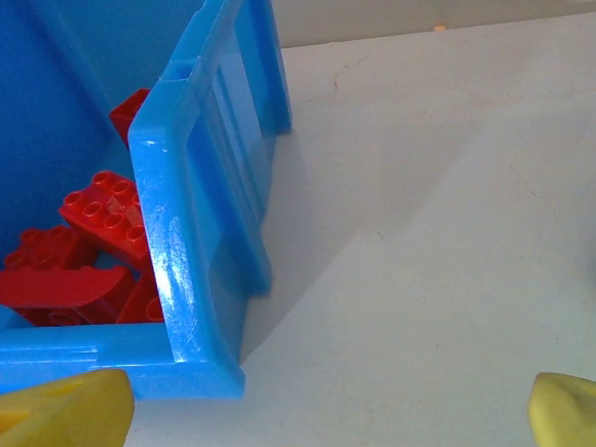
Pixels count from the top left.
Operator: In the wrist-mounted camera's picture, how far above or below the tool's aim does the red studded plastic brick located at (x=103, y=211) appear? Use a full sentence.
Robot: The end-effector-frame vertical offset from the gripper line to the red studded plastic brick located at (x=103, y=211) comes out to 0.5 cm up.
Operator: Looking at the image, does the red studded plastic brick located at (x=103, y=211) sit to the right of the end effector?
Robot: no
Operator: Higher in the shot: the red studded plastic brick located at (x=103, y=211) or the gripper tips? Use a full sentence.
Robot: The red studded plastic brick located at (x=103, y=211) is higher in the shot.
